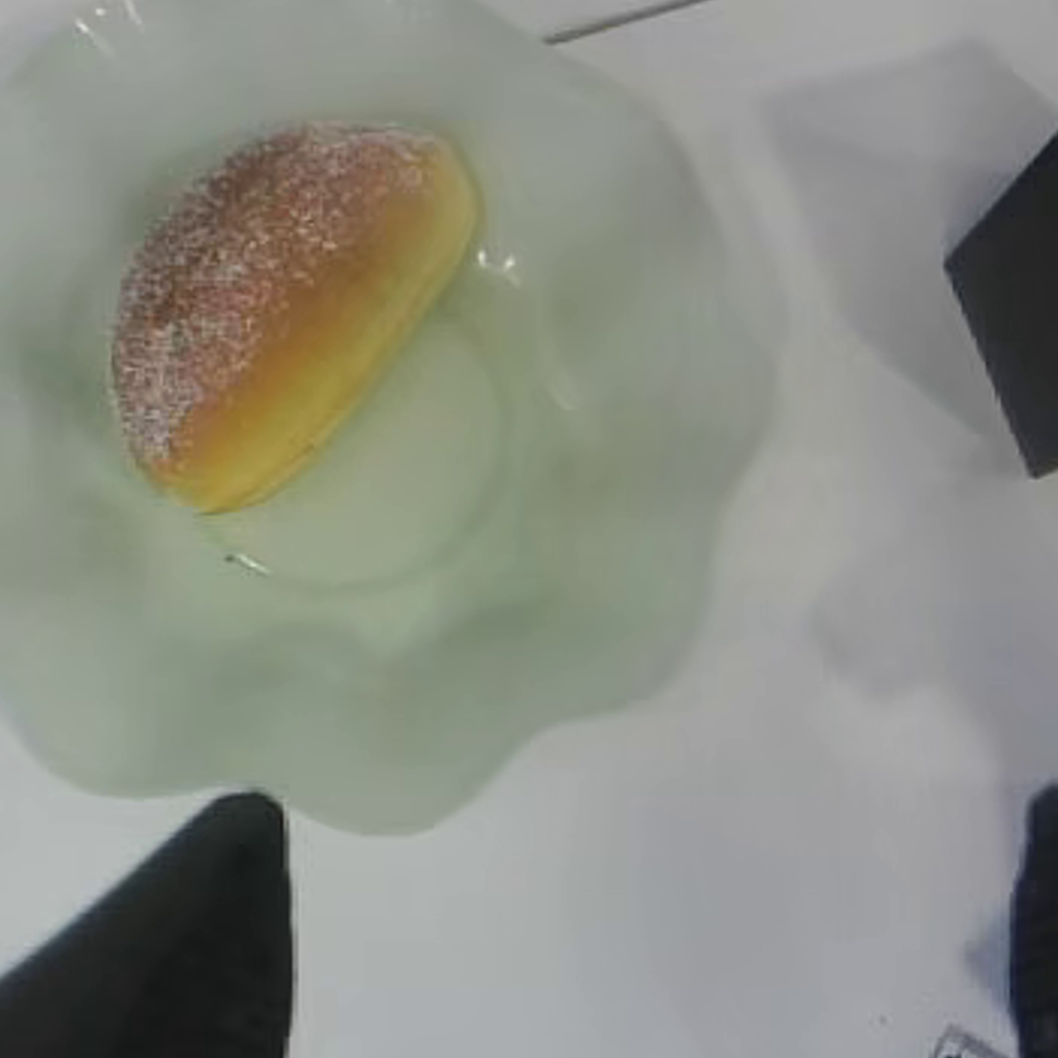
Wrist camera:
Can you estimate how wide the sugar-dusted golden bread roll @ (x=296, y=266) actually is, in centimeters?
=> 6.4 cm.
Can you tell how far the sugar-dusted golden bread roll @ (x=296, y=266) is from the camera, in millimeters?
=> 354 mm.
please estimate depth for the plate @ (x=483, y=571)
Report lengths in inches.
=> 16.1 in.
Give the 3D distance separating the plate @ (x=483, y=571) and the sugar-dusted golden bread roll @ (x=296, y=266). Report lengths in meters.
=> 0.100 m.
